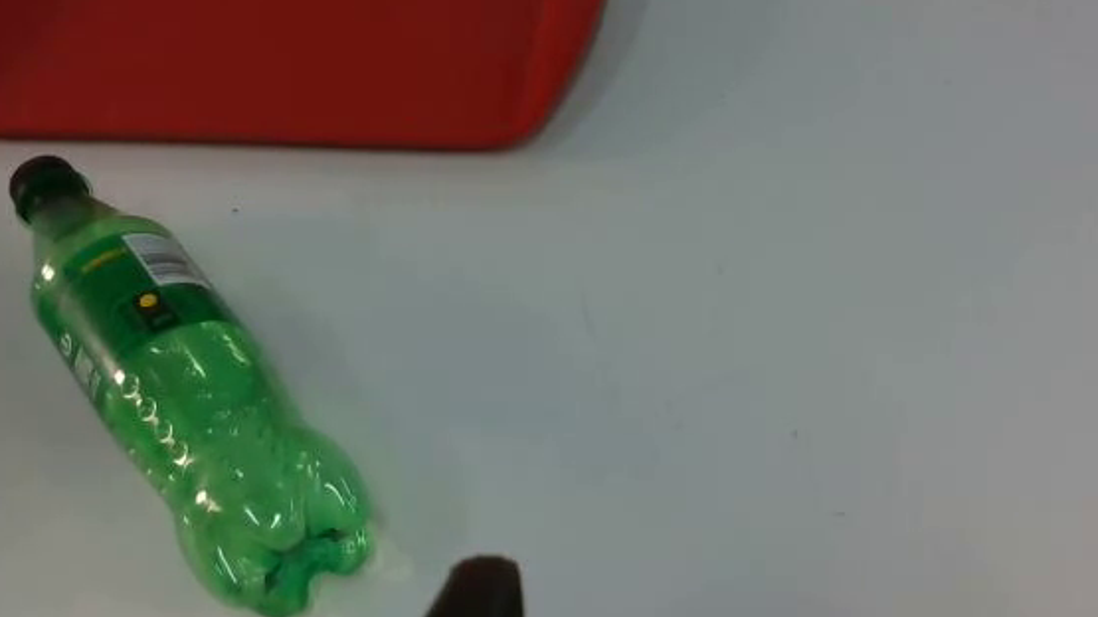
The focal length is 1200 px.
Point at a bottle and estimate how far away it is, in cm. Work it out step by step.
Location: (270, 507)
Opposite edges: (109, 427), (242, 327)
Apparent size = sqrt((242 - 109)**2 + (427 - 327)**2) = 166 px
True size ~ 5.7 cm
Depth = focal length * true size / apparent size = 1200 * 5.7 / 166 = 41.2 cm
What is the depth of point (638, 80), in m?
0.599
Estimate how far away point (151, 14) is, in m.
0.651
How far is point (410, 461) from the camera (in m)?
0.463
